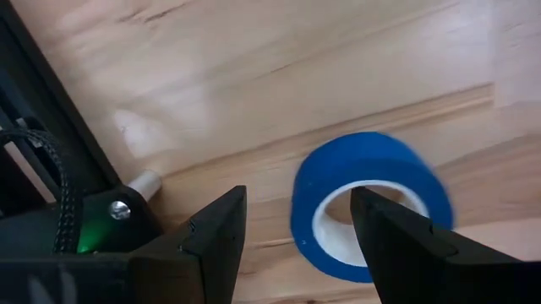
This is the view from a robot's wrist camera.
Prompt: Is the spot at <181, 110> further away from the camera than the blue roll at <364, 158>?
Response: yes

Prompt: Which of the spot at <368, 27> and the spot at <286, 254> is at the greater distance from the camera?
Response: the spot at <286, 254>

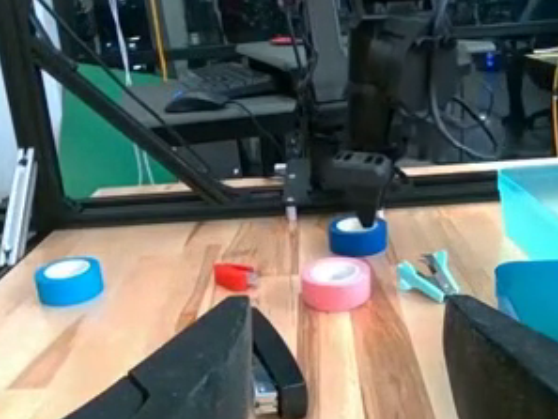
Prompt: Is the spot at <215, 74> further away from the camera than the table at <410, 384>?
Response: yes

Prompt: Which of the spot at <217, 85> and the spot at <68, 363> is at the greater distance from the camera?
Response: the spot at <217, 85>

